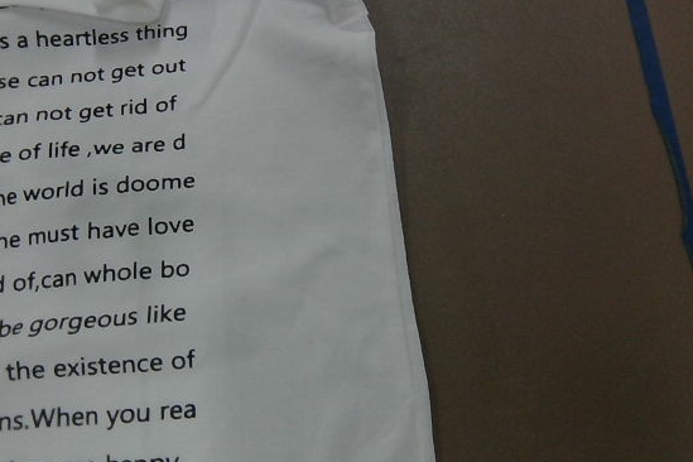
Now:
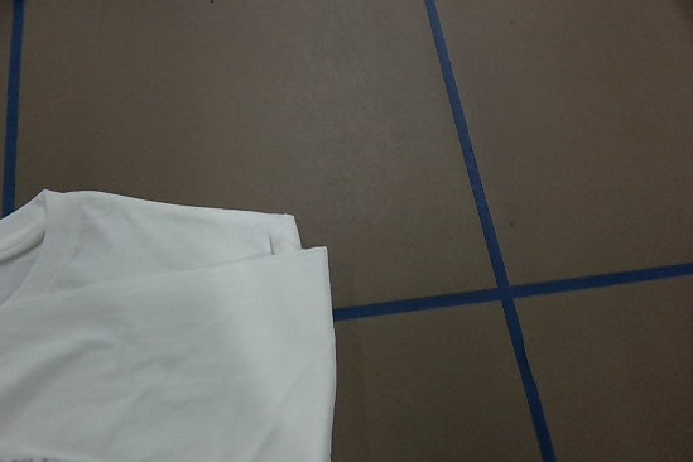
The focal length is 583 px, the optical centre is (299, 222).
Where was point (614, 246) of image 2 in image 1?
out of view
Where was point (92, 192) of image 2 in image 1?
out of view
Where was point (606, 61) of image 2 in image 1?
out of view
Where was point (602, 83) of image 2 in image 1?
out of view
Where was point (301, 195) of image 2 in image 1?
out of view
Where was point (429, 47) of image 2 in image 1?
out of view
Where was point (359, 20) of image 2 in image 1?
out of view
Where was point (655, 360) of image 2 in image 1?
out of view
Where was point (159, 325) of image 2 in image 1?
out of view
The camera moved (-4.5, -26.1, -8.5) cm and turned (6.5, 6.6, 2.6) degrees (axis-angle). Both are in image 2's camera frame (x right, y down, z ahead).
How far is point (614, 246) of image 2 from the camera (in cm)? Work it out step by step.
Match in image 1: out of view, so can't triangulate
Depth ≈ 48.8 cm
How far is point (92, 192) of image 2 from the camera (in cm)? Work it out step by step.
Match in image 1: out of view, so can't triangulate
Depth ≈ 48.9 cm
